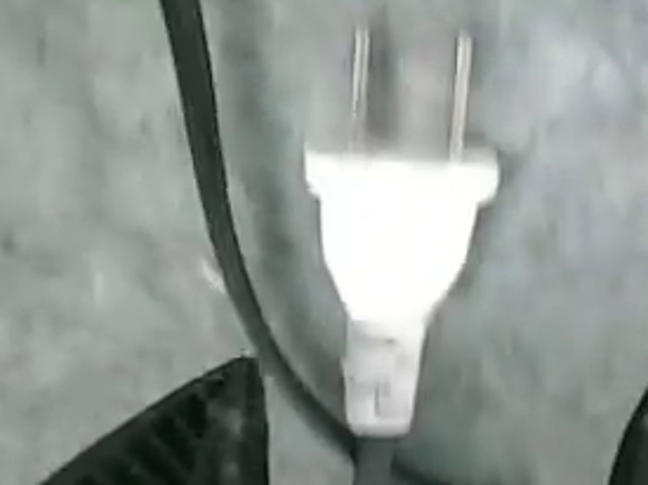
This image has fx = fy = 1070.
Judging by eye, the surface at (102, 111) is 14 centimetres from the camera.
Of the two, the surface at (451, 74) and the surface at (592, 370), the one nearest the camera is the surface at (451, 74).
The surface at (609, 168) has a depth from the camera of 15 centimetres.
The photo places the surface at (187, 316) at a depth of 15 centimetres.
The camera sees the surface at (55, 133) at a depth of 14 centimetres.
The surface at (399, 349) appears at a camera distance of 16 centimetres.
